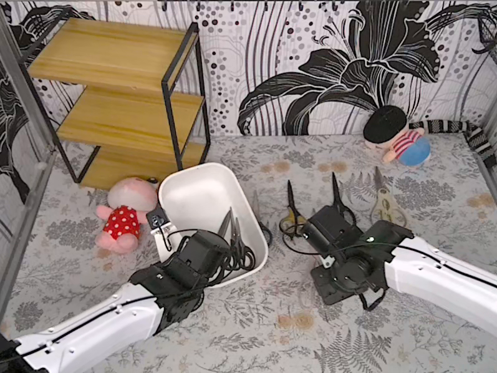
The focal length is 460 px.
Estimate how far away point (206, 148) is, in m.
1.204
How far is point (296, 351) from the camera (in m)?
0.875
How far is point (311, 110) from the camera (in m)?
1.218
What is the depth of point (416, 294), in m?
0.566
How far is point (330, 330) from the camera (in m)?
0.898
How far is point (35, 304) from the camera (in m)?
0.948
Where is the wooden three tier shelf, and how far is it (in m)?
(116, 102), 1.068 m
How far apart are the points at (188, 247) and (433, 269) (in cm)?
33.1
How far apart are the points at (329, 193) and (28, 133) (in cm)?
78.6
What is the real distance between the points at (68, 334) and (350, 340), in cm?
58.0
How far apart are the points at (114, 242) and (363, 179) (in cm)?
61.9
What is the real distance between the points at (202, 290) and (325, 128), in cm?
71.9
